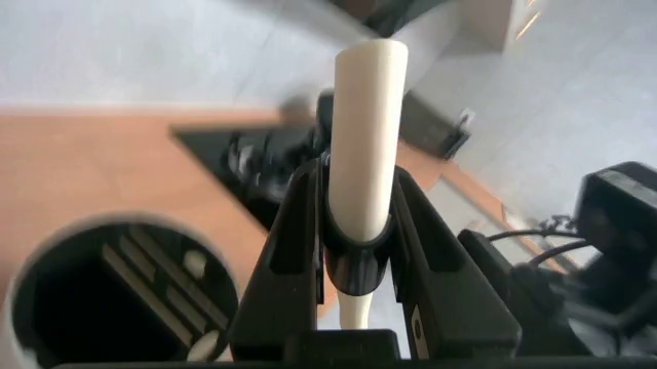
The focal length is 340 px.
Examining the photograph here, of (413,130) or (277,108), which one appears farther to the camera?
(413,130)

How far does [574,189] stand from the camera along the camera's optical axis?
64.81 inches

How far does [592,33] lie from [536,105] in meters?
0.375

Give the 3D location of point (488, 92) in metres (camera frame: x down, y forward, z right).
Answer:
(-0.511, 1.790, 0.862)

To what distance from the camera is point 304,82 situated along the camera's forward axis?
1.087 m

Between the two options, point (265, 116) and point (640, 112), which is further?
point (640, 112)

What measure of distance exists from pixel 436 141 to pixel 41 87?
5.192 feet

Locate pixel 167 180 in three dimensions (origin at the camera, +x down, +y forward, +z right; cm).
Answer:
(-1.1, 59.8, -29.1)

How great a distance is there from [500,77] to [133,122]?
175.6cm

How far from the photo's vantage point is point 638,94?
58.52 inches

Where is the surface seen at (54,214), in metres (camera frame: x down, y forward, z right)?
(0.036, 0.423, -0.354)

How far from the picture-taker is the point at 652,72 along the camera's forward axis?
1450 millimetres

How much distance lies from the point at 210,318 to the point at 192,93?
0.693 meters

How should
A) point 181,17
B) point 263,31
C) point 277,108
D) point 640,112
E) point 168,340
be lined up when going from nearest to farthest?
point 168,340 → point 181,17 → point 263,31 → point 277,108 → point 640,112

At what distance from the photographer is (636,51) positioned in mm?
1465

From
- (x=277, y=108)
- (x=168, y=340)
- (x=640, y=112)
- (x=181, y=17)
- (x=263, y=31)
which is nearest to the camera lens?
(x=168, y=340)

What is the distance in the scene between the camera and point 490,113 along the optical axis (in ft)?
5.916

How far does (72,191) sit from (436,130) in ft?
5.147

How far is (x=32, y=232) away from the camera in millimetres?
391

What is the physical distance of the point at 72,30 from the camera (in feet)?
1.676

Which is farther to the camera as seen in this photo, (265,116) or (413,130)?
(413,130)

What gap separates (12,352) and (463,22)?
1.974 metres

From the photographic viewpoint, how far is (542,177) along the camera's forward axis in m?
1.718
